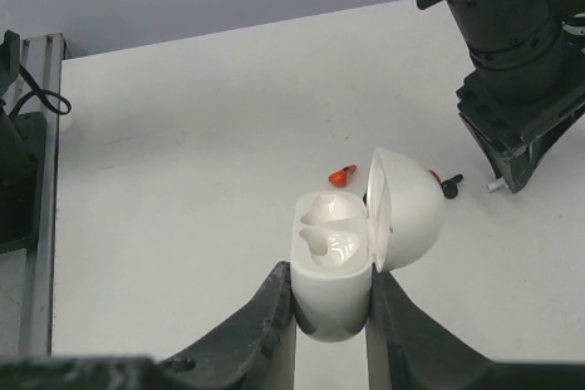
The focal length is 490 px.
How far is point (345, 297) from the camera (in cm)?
11.9
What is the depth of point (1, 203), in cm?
41.6
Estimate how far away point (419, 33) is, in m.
0.647
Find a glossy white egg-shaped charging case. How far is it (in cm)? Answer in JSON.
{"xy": [340, 237], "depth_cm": 12.8}
